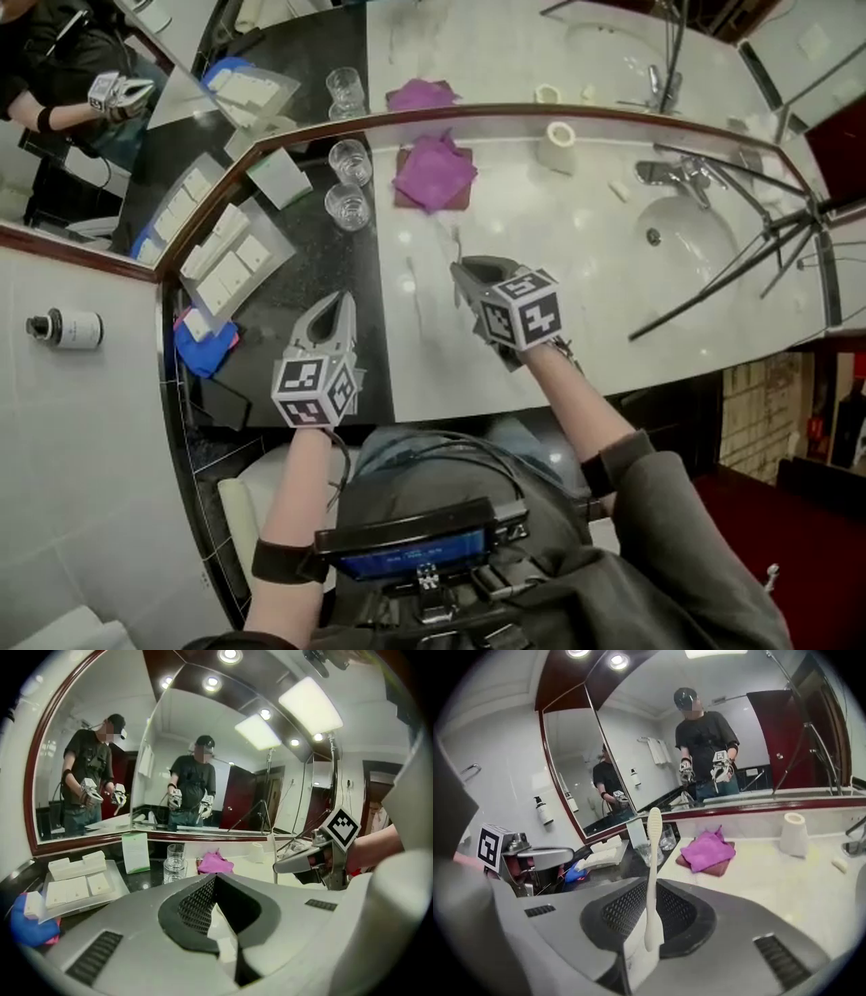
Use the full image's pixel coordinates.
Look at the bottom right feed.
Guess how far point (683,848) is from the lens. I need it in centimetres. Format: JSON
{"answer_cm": 36}

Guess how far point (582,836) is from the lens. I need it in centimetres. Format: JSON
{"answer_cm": 61}

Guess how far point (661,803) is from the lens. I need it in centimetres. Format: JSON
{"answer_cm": 132}

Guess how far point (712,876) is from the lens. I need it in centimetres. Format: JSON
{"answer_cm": 24}

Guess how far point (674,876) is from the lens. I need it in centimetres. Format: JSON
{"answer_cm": 30}

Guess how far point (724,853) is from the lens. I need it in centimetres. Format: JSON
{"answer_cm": 26}

